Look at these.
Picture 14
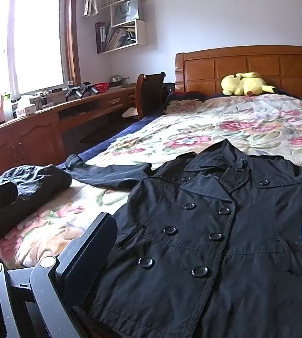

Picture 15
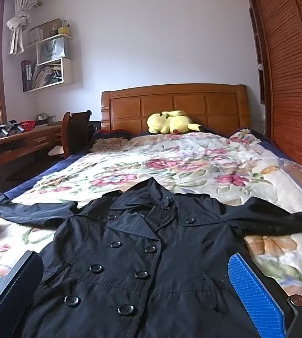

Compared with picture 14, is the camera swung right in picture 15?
yes
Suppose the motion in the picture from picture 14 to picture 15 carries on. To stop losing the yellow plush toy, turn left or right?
left
